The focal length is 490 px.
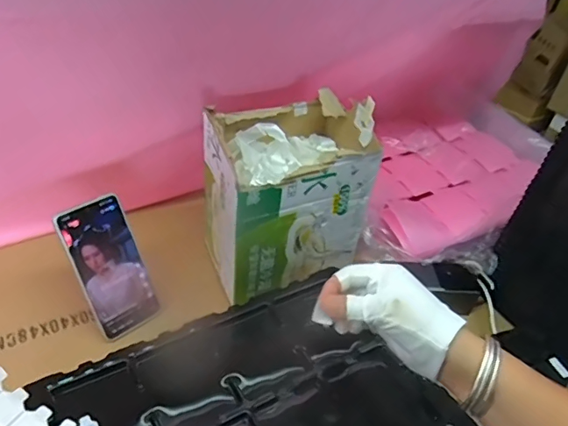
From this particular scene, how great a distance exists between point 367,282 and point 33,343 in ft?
1.36

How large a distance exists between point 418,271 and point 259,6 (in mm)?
456

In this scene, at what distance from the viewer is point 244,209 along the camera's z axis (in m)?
0.53

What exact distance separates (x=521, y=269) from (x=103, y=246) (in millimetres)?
559

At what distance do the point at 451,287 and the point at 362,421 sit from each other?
0.723ft

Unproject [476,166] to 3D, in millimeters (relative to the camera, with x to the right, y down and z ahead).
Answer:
(333, -79, 858)

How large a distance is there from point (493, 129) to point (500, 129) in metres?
0.01

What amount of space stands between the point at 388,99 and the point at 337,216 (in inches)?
17.77

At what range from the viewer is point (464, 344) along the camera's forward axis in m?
0.40

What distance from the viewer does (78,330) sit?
60.7 centimetres

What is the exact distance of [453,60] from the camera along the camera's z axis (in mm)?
916

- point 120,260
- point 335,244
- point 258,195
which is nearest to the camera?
point 258,195

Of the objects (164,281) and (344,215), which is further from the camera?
(164,281)

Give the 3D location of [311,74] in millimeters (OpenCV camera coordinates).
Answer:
(49, -246, 882)

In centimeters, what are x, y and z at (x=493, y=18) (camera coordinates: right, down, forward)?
(35.7, -33.0, 84.9)

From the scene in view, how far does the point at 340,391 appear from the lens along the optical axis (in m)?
0.59

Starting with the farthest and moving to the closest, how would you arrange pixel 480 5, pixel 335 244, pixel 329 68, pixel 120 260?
pixel 329 68
pixel 480 5
pixel 335 244
pixel 120 260

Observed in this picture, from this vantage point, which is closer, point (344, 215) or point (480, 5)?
point (344, 215)

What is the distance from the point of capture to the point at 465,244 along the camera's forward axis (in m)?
0.70

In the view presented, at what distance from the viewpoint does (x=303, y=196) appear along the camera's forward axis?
56.3 cm

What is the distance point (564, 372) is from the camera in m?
0.59

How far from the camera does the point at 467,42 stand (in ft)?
2.90
